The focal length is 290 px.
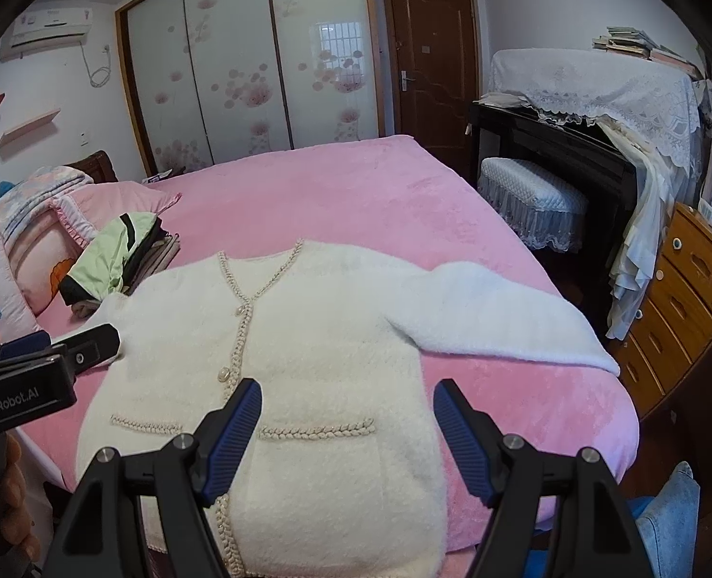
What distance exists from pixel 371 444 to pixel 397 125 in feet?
9.814

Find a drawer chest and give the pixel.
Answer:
(681,310)

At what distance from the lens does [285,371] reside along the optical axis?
15.01 inches

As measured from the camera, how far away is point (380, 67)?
1774mm

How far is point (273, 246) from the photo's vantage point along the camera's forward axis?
0.657 meters

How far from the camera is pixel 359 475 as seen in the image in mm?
267

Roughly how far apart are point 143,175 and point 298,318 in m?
2.666

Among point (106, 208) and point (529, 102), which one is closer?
point (106, 208)

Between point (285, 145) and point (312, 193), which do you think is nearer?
point (312, 193)

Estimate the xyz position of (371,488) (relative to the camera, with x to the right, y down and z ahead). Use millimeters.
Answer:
(17, 209, 255)

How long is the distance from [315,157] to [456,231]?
951mm

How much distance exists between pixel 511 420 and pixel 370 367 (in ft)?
0.653

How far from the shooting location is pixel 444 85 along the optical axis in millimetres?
2342

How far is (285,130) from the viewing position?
2071mm

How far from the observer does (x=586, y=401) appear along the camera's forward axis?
0.286 metres

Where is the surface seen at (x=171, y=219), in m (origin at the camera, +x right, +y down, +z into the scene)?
(-0.717, -0.283, 0.960)

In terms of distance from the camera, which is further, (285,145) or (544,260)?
(285,145)

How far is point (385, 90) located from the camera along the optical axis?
92.30 inches
